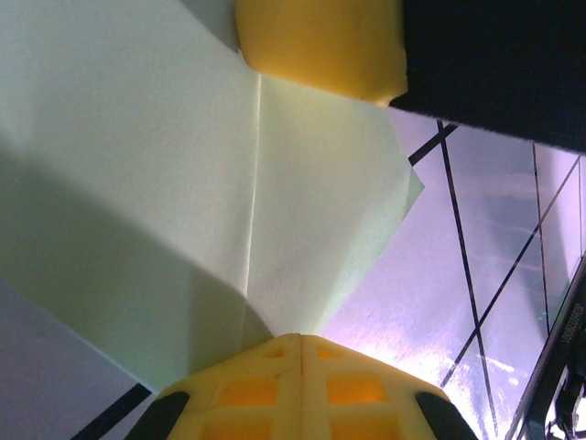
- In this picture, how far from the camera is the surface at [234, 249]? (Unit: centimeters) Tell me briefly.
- The surface at [234, 249] is at a depth of 8.2 centimeters.
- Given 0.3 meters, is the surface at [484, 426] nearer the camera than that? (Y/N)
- Y
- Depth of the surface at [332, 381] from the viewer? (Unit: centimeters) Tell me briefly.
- From the viewpoint of this photo, the surface at [332, 381] is 7.1 centimeters away.
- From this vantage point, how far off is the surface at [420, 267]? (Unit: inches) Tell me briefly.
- The surface at [420, 267] lies at roughly 5.4 inches from the camera.
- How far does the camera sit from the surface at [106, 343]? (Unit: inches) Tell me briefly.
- Seen from the camera, the surface at [106, 343] lies at a depth of 2.6 inches.
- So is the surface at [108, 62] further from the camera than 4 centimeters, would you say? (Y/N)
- Y
